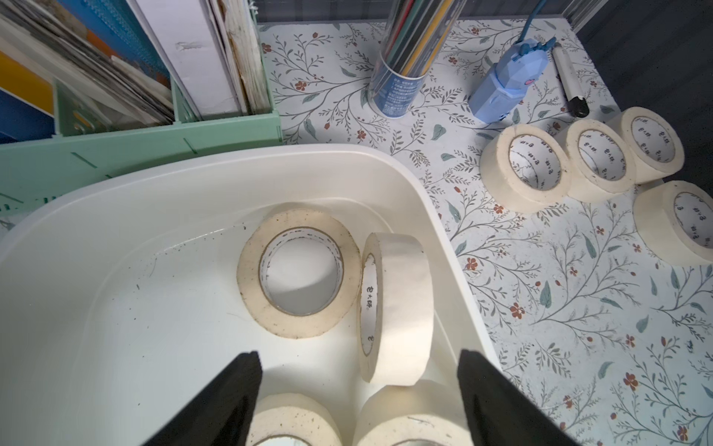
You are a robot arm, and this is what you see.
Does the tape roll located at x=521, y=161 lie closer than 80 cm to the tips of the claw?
Yes.
